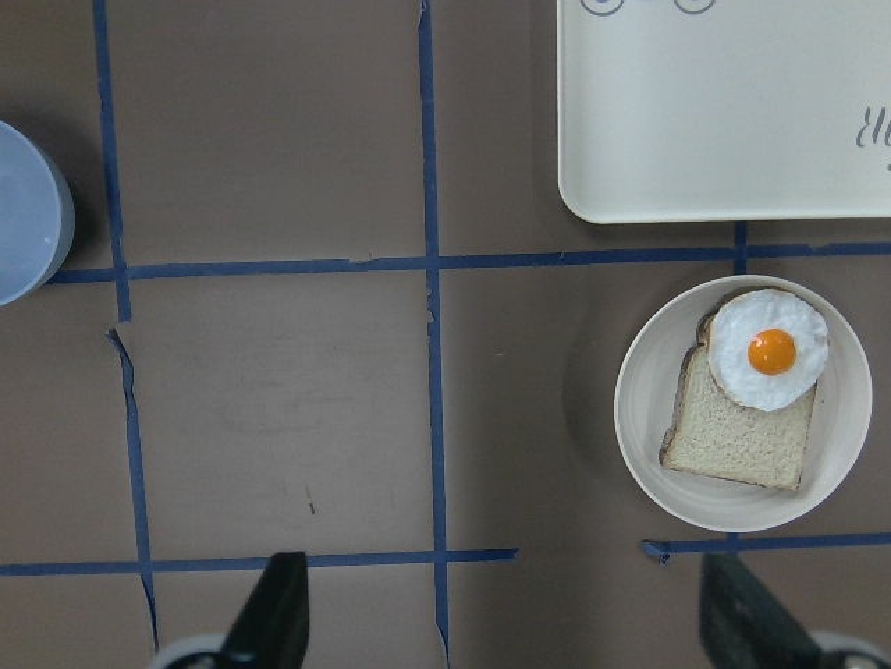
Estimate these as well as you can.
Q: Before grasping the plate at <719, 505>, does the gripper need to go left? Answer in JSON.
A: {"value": false}
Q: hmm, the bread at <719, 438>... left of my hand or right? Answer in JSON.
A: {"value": "right"}
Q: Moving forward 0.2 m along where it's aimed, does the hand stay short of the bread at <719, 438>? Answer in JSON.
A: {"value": true}
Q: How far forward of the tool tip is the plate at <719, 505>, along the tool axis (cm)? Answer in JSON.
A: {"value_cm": 34.7}
